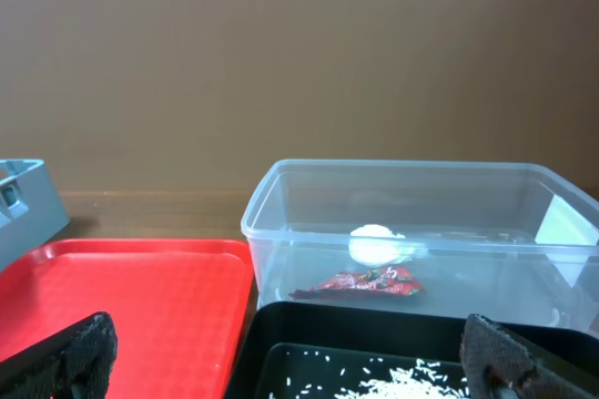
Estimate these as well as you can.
**how far is the tub seen at 303,211 off the gripper centerline, left or right in inches? Tell me briefly.**
Estimate: 0.7 in right.

**Could you tell me the side and height adjustment to line the gripper up with the black tray seen at 303,331 in inches? Tell me briefly.**
Approximately 0.5 in right and 6.5 in down.

**Along the gripper's pointing direction, would the tub seen at 303,211 lie beyond a 20 in advance?**
no

